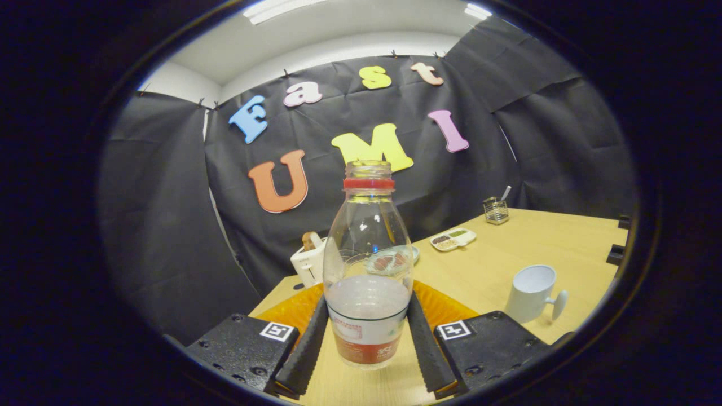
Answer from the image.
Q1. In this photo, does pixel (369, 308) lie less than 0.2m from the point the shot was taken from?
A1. Yep.

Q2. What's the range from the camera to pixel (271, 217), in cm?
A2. 81.8cm.

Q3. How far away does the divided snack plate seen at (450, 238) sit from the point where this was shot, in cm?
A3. 61.4cm.

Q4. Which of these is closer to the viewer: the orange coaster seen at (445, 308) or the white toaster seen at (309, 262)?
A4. The orange coaster.

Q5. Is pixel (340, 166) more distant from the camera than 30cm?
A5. Yep.

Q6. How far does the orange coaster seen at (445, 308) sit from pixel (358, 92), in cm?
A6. 112.1cm.

